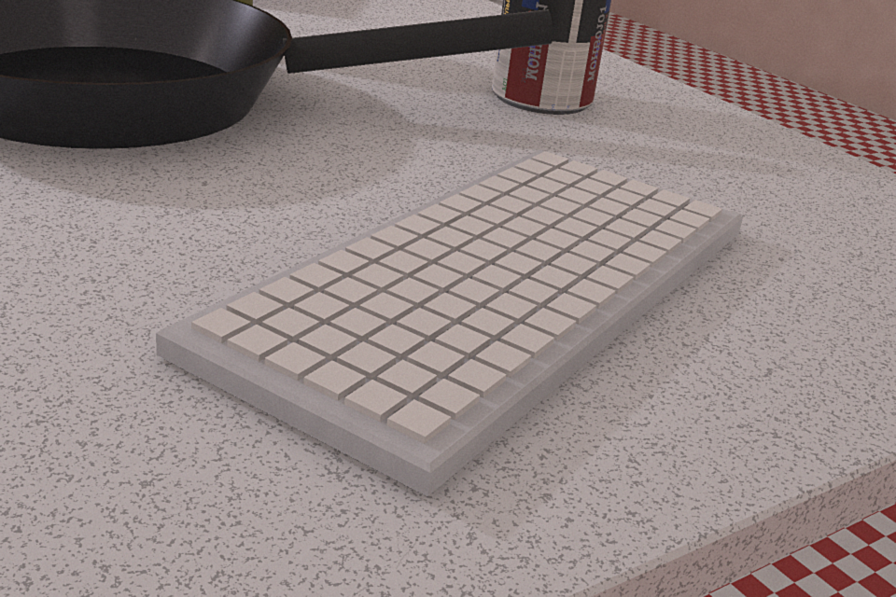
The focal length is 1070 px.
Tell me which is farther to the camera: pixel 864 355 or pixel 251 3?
pixel 251 3

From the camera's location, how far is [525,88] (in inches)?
28.96

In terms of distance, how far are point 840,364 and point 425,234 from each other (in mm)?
198

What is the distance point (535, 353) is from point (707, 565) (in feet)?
0.34

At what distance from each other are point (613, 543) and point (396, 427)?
0.08 meters

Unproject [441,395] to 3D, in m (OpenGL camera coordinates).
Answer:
(-0.002, -0.035, -0.387)

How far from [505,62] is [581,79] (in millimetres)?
54

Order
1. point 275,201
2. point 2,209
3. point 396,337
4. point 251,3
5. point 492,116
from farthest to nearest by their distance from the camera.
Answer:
point 251,3
point 492,116
point 275,201
point 2,209
point 396,337

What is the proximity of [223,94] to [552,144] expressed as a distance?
212mm

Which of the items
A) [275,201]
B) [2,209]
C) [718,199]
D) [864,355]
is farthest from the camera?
[718,199]

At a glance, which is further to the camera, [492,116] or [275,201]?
[492,116]

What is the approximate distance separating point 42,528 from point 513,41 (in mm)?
460

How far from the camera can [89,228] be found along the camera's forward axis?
1.682 ft

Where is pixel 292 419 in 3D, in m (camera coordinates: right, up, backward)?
(-0.056, -0.044, -0.385)

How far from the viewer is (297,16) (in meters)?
0.91

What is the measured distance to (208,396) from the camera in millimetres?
400

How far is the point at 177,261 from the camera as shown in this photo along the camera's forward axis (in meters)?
0.49

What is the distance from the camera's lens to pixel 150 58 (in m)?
0.74

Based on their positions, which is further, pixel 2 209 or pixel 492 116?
pixel 492 116

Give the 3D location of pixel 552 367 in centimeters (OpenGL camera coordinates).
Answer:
(4.1, -2.7, -42.0)

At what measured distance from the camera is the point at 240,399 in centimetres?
40.1

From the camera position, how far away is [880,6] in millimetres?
3837

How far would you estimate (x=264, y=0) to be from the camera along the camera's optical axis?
942mm
